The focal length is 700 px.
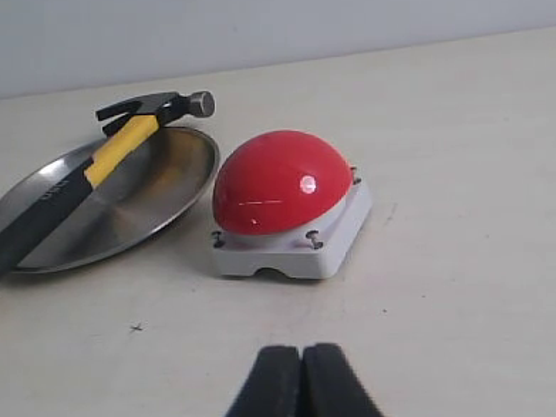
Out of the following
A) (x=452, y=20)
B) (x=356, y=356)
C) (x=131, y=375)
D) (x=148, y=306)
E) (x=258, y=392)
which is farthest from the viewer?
(x=452, y=20)

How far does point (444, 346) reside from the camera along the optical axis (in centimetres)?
35.8

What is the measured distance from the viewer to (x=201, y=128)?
0.68 m

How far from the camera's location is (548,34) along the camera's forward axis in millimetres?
630

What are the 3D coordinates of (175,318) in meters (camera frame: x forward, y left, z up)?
(0.440, 0.064, -0.068)

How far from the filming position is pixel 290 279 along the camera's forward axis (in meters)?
0.44

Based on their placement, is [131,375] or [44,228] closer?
[131,375]

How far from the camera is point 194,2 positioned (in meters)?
0.75

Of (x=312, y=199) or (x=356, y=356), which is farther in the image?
(x=312, y=199)

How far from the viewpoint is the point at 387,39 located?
27.69 inches

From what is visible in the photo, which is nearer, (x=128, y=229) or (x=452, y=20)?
(x=128, y=229)

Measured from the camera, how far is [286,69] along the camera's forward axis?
74.1cm

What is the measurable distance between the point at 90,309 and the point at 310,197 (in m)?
0.17

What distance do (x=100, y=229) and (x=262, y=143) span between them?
7.39 inches

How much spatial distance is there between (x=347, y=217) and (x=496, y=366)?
0.444 ft

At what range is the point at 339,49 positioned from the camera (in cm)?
72.8

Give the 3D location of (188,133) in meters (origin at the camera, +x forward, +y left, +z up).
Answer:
(0.632, 0.081, 0.068)

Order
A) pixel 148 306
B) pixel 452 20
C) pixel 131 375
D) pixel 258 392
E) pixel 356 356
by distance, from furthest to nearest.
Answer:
pixel 452 20 > pixel 148 306 > pixel 131 375 > pixel 356 356 > pixel 258 392

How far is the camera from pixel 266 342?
1.304 feet

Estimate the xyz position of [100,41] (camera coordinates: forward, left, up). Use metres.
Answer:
(0.824, 0.207, 0.194)

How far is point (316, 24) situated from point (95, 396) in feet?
1.50

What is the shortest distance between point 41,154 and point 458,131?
42.9cm

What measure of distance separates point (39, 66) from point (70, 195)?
411 millimetres
